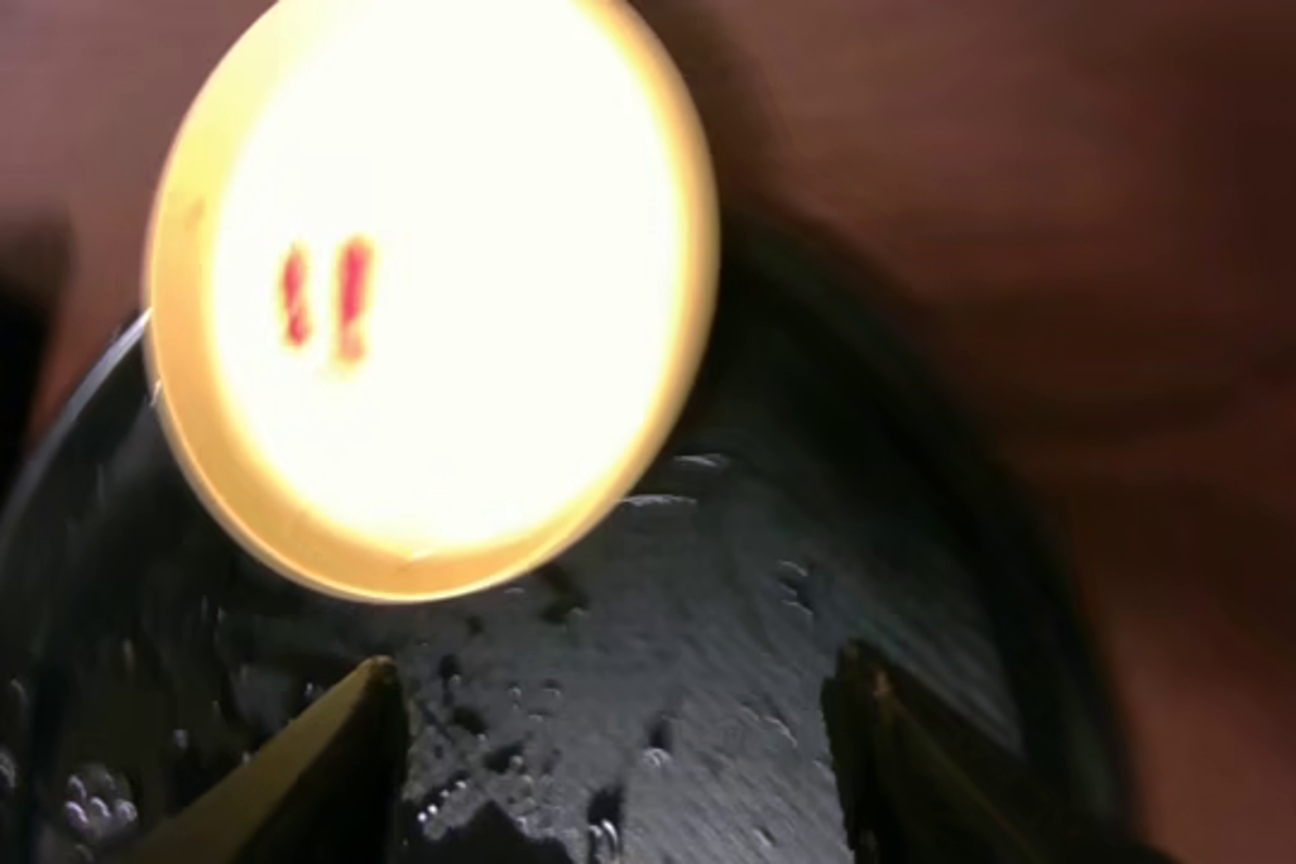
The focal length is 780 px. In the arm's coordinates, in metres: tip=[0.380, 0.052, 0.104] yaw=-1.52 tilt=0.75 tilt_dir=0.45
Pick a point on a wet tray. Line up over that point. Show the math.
Wet tray: at (800, 598)
Spot straight below the gripper: (747, 670)
Gap right in the image ≈ 0.014 m
Gap up in the image ≈ 0.018 m
Image right, in the arm's axes = (cos(yaw), sin(yaw)) = (cos(-1.52), sin(-1.52)) = (0.051, -0.999)
Image up, in the arm's axes = (-sin(yaw), cos(yaw)) = (0.999, 0.051)
Move = gap right × image right + gap up × image up = 0.014 × (0.051, -0.999) + 0.018 × (0.999, 0.051) = (0.019, -0.013) m
Target = tip + move = (0.380, 0.052) + (0.019, -0.013) = (0.399, 0.039) m
Distance to move = √(0.019² + (-0.013)²) = 0.023 m
Lined up before moving (within 0.02 m)? 0.023 ≥ 0.02, so no
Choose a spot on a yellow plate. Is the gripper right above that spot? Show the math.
Yellow plate: at (426, 286)
Spot straight below the gripper: (747, 670)
Gap right in the image ≈ -0.086 m
Gap up in the image ≈ 0.107 m
Image right, in the arm's axes = (cos(yaw), sin(yaw)) = (cos(-1.52), sin(-1.52)) = (0.051, -0.999)
Image up, in the arm's axes = (-sin(yaw), cos(yaw)) = (0.999, 0.051)
Move = gap right × image right + gap up × image up = -0.086 × (0.051, -0.999) + 0.107 × (0.999, 0.051) = (0.103, 0.091) m
Target = tip + move = (0.380, 0.052) + (0.103, 0.091) = (0.483, 0.143) m
Distance to move = √(0.103² + 0.091²) = 0.137 m
Lined up (within 0.02 m)? 0.137 ≥ 0.02, so no
